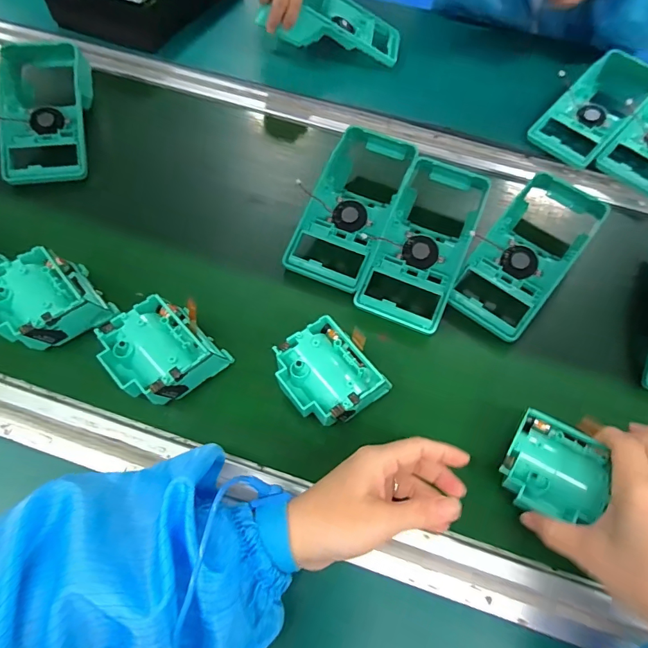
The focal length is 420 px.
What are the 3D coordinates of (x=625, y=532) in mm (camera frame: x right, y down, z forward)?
(171, 119, 226)

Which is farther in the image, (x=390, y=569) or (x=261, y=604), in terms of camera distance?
(x=390, y=569)

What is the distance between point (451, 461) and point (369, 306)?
6.36 inches

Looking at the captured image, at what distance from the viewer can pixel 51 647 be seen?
0.20 metres

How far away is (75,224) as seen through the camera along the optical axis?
22.03 inches

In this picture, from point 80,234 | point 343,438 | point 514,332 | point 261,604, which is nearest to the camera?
point 261,604

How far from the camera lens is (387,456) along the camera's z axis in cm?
26.5

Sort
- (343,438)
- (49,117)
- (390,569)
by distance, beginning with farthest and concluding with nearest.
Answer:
1. (49,117)
2. (343,438)
3. (390,569)

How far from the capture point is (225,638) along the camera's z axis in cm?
20.6

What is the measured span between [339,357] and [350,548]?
0.14 m

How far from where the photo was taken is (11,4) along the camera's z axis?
795mm

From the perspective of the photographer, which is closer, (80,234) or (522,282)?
(522,282)

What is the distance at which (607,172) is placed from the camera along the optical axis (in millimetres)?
494

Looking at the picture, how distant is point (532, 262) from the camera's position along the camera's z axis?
0.41 metres

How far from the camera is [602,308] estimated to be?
42.0 cm

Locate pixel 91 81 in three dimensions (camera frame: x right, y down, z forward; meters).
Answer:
(-0.280, -0.291, 0.538)

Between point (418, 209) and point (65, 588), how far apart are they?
44.0cm

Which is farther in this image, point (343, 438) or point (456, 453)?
point (343, 438)

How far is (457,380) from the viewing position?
0.36 metres

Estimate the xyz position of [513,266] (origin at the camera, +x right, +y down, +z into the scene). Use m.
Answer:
(0.186, -0.054, 0.408)

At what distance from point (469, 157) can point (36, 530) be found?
0.54 metres

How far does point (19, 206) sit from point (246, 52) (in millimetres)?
363

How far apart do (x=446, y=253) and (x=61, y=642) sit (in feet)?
1.30
